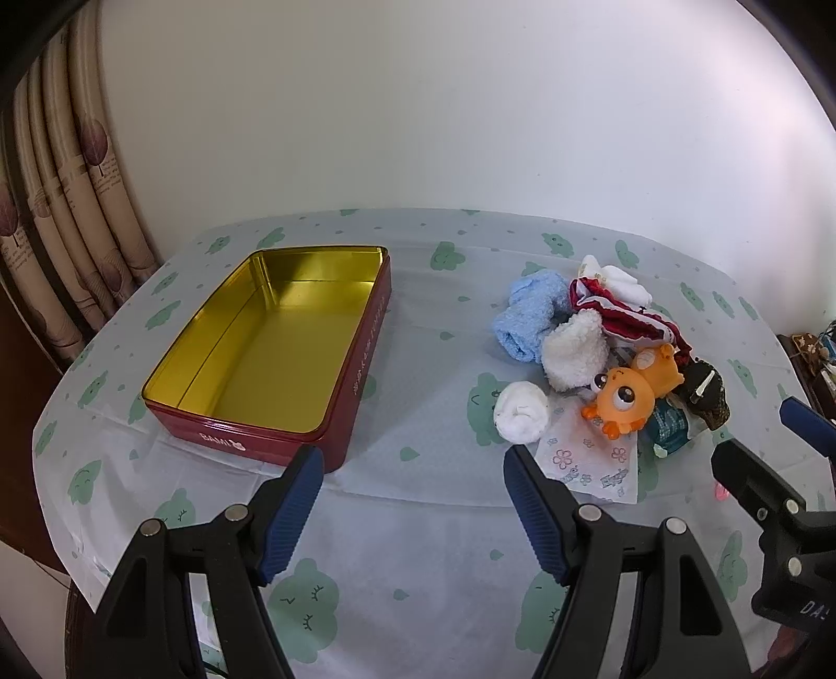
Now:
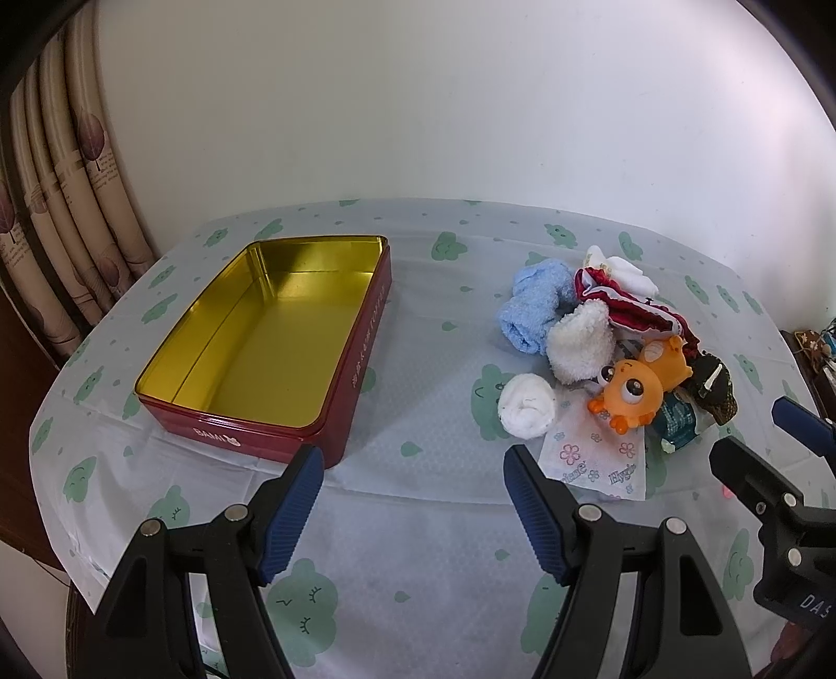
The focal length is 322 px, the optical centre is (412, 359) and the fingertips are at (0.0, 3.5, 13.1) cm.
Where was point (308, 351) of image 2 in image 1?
[309, 359]
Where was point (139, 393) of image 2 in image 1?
[145, 398]
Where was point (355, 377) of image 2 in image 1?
[356, 384]
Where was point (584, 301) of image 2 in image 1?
[578, 311]
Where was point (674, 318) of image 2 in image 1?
[665, 326]
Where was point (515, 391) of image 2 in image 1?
[509, 399]
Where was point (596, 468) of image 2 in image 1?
[588, 472]
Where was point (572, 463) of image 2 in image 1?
[564, 467]
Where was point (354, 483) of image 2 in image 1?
[354, 486]
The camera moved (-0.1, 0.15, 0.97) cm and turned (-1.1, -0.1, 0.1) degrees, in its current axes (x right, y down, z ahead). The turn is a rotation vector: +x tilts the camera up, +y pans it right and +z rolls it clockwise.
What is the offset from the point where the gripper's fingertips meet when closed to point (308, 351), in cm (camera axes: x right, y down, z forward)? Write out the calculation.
In image 1: (309, 359)
Lens distortion: small
Without the rotation = (309, 359) rotated by (1.1, 0.1, -0.1) degrees = (310, 353)
Shift in x = 310 - 308 = 2 px, too small to triangulate
Depth by eye ≈ 28.6 cm
Right of the camera ≈ -9.7 cm
Down from the camera ≈ -0.8 cm
Offset = (right, down, depth) - fingertips = (-9.7, -0.8, 28.6) - (0.0, 3.5, 13.1) = (-9.7, -4.3, 15.5) cm
Would closing now pinch that exact spot? no
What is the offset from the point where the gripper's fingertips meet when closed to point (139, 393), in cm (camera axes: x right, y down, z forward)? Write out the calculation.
In image 1: (145, 398)
Lens distortion: too large to triangulate
Depth by eye ≈ 18.4 cm
Right of the camera ≈ -21.6 cm
Down from the camera ≈ 2.6 cm
Offset = (right, down, depth) - fingertips = (-21.6, 2.6, 18.4) - (0.0, 3.5, 13.1) = (-21.6, -0.9, 5.3) cm
Would closing now pinch that exact spot? no
